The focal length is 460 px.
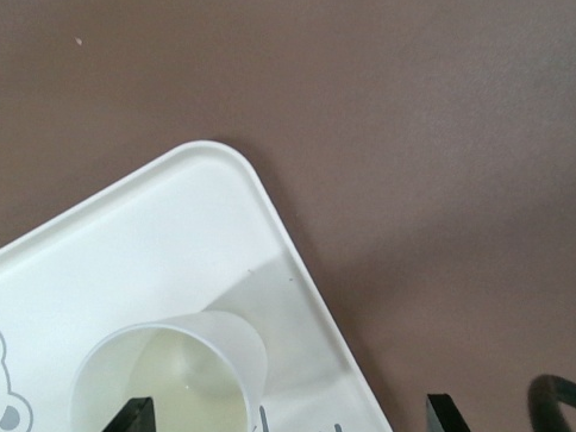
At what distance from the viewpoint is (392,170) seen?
25.2 centimetres

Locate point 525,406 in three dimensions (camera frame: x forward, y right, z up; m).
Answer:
(0.238, 0.130, -0.104)

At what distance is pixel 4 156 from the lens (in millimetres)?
287

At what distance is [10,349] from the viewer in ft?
0.933

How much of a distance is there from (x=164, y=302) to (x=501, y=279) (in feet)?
0.623

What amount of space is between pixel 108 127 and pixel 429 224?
0.192 m

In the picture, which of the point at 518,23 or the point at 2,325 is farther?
the point at 2,325

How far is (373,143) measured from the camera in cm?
25.4

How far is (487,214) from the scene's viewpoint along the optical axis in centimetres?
24.4

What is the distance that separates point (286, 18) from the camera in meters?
0.262

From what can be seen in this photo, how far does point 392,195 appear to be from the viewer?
0.252 metres

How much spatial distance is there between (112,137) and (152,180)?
0.119 feet

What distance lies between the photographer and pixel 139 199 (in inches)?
10.71

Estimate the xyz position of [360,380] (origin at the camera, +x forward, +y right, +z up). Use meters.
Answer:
(0.245, 0.039, -0.090)

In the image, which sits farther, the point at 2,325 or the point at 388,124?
the point at 2,325

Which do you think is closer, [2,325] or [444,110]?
[444,110]

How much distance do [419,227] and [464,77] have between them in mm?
85

